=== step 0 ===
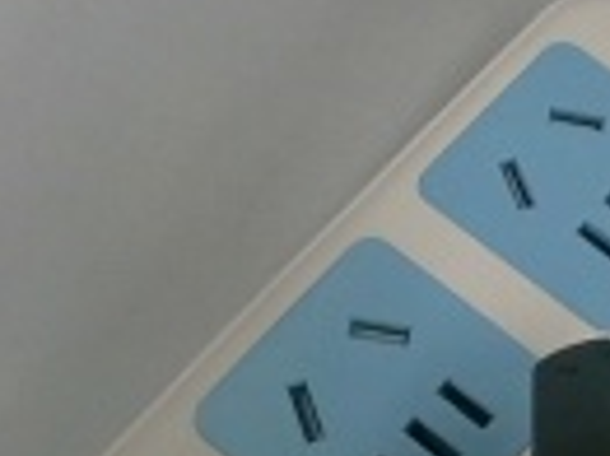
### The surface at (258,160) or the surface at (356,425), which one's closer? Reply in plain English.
The surface at (356,425) is closer to the camera.

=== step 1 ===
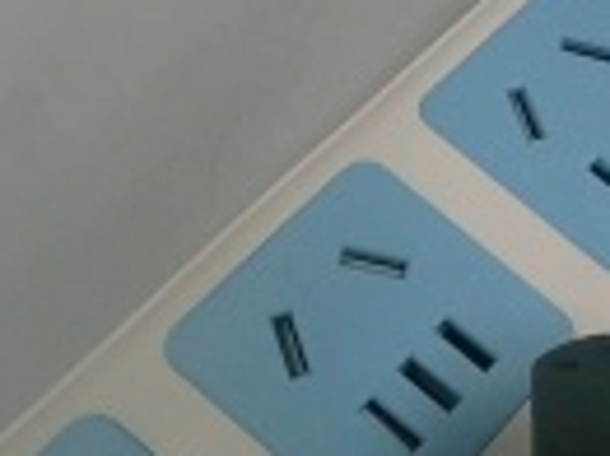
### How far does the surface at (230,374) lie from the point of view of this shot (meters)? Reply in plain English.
About 0.112 m.

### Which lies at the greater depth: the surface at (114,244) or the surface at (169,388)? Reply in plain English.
The surface at (114,244) is deeper.

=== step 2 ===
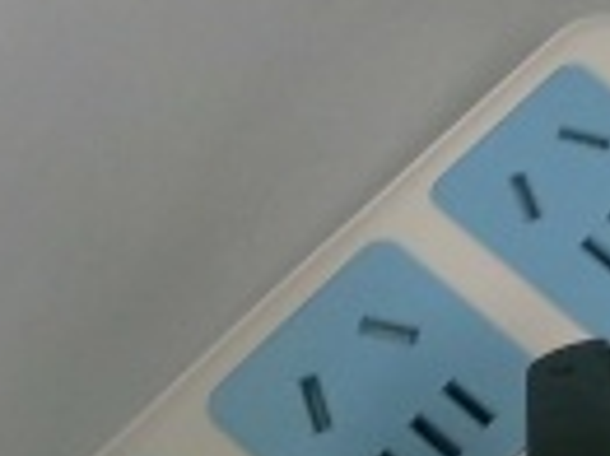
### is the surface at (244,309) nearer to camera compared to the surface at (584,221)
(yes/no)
No

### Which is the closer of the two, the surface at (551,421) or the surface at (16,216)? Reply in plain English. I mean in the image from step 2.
The surface at (551,421) is closer.

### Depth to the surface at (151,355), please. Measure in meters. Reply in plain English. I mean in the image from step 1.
0.113 m, roughly.

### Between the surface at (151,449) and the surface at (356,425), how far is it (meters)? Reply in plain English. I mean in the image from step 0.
Estimated: 0.024 m.

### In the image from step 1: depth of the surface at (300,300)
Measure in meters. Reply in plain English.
It's about 0.115 m away.

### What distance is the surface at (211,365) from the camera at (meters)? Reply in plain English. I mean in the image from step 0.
The depth is 0.128 m.

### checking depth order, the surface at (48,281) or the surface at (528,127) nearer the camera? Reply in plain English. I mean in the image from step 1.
Going with the surface at (528,127).

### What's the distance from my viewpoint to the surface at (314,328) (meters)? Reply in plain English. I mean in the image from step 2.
Maybe 0.133 m.

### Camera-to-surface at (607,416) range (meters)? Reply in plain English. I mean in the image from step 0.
Somewhere near 0.084 m.

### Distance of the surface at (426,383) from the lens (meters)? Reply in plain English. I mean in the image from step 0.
0.124 m or so.

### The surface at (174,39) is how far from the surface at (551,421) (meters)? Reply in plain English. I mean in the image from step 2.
That's roughly 0.126 m.

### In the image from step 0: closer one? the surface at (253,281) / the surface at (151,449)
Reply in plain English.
the surface at (151,449)

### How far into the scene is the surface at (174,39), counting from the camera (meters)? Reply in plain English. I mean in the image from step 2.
The depth is 0.192 m.

